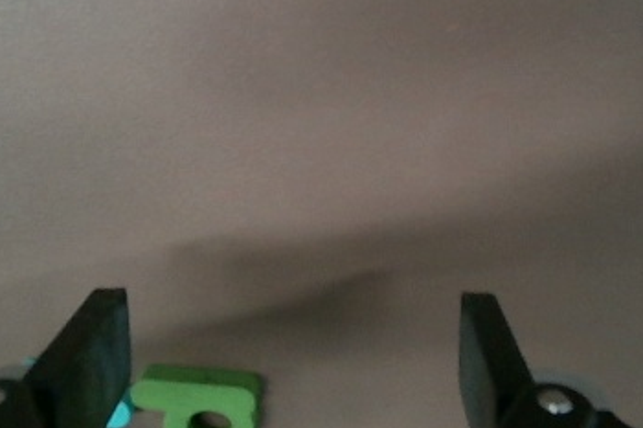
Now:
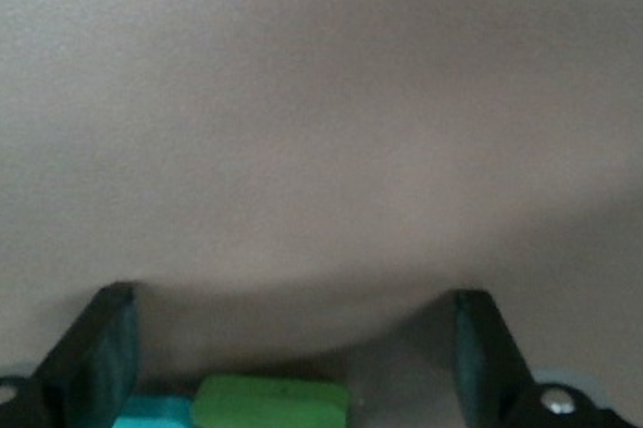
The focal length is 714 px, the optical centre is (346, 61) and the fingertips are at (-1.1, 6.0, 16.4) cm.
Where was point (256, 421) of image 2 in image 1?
[184, 401]
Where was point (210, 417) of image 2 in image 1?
[147, 398]
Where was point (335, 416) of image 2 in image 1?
[247, 398]
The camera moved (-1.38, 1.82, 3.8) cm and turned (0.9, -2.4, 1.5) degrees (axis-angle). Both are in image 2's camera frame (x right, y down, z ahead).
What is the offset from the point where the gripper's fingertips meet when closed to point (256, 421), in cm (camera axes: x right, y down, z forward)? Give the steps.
In image 1: (184, 401)
Lens distortion: small
Without the rotation = (184, 401) rotated by (-0.9, 2.4, -1.5) degrees = (223, 416)
Shift in x = 223 − 256 = -33 px
Pixels from centre = 223 − 346 = -123 px
Depth = (focal length × move right − pixels from centre × move ahead) ÷ shift = (714 × (-1.38) − (-123) × 3.8) ÷ (-33) = (-985.32 − (-467.4)) ÷ (-33) = -517.92 ÷ (-33) = 15.7 cm
Right of the camera = (x − centre x) × depth ÷ focal length = (256 − 346) × 15.7 ÷ 714 = -2.0 cm
Down from the camera = (y − centre y) × depth ÷ focal length = (421 − 61) × 15.7 ÷ 714 = 7.9 cm
From the fingertips = (right, down, depth) − fingertips = (-2.0, 7.9, 15.7) − (-1.1, 6.0, 16.4) = (-0.9, 1.9, -0.7) cm
If I closed now, would that point be between the fingertips? no
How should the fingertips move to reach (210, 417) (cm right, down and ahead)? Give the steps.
In image 1: (147, 398)
Lens distortion: small
Without the rotation = (147, 398) rotated by (-0.9, 2.4, -1.5) degrees = (186, 413)
Shift in x = 186 − 210 = -24 px
Pixels from centre = 186 − 346 = -160 px
Depth = (focal length × move right − pixels from centre × move ahead) ÷ shift = (714 × (-1.38) − (-160) × 3.8) ÷ (-24) = (-985.32 − (-608)) ÷ (-24) = -377.32 ÷ (-24) = 15.7 cm
Right of the camera = (x − centre x) × depth ÷ focal length = (210 − 346) × 15.7 ÷ 714 = -3.0 cm
Down from the camera = (y − centre y) × depth ÷ focal length = (417 − 61) × 15.7 ÷ 714 = 7.8 cm
From the fingertips = (right, down, depth) − fingertips = (-3.0, 7.8, 15.7) − (-1.1, 6.0, 16.4) = (-1.9, 1.8, -0.7) cm
If I closed now, would that point be between the fingertips? no
